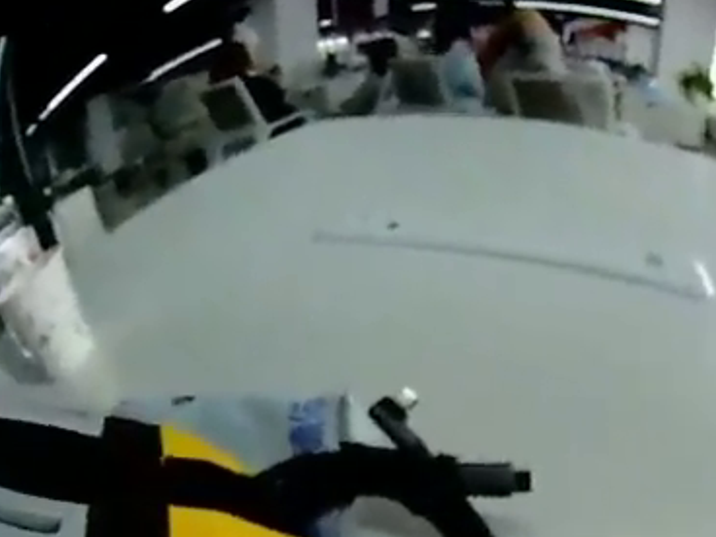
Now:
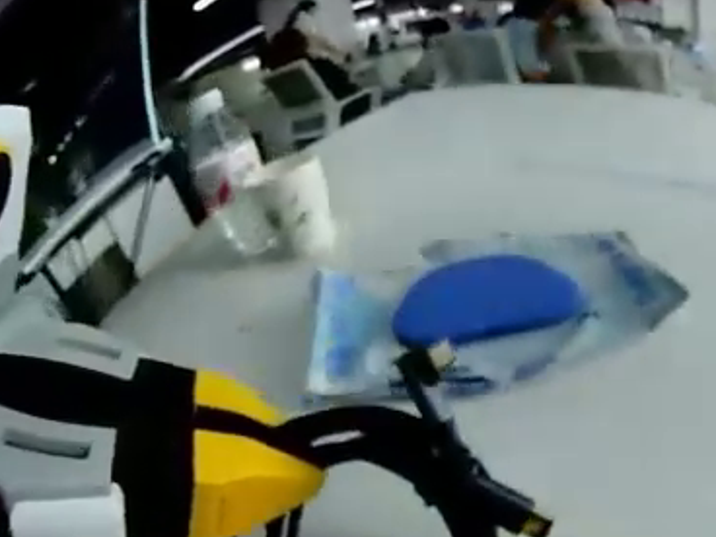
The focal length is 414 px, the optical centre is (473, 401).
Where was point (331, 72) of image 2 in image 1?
[268, 92]
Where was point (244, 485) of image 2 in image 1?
moved
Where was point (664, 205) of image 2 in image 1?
[487, 310]
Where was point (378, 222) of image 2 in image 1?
[123, 338]
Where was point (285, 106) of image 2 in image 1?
[218, 125]
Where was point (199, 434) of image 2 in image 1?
moved
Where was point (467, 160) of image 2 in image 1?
[270, 228]
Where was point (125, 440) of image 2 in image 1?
on the gripper
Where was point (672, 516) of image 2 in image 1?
out of view
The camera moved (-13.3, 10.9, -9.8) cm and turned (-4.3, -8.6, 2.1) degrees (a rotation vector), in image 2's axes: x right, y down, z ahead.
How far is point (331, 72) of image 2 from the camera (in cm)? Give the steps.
Same point in image 1: (268, 92)
Lens distortion: too large to triangulate
Depth ≈ 160.7 cm
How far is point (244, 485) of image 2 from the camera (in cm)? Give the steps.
Same point in image 1: it moved, so can't triangulate
Depth ≈ 9.4 cm
